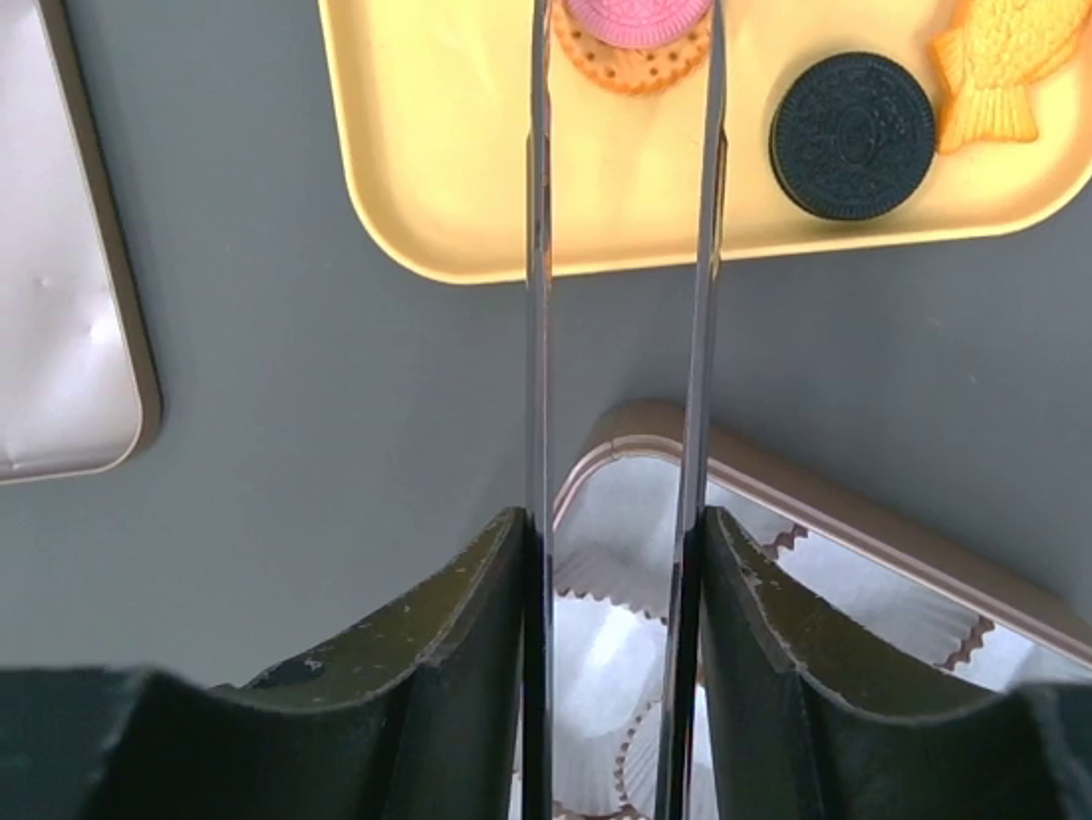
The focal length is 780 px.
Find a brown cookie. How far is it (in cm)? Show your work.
Location: (632, 58)
Opposite edges: (554, 37), (704, 59)
Size in the image = √((704 − 554)² + (59 − 37)²) = 152 px
Actual size ≈ 4.3 cm
Depth = focal length × actual size ÷ size in the image = 780 × 4.3 ÷ 152 = 22.1 cm
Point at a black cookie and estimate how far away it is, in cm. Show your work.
Location: (852, 134)
Opposite edges: (791, 199), (911, 78)
Size in the image = √((911 − 791)² + (199 − 78)²) = 170 px
Actual size ≈ 4.6 cm
Depth = focal length × actual size ÷ size in the image = 780 × 4.6 ÷ 170 = 21.1 cm
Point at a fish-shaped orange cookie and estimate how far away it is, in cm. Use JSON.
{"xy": [1017, 36], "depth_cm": 20.8}
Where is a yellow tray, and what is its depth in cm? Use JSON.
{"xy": [598, 195], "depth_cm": 23.6}
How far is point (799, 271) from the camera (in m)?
0.240
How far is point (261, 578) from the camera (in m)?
0.269
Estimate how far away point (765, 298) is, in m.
0.242
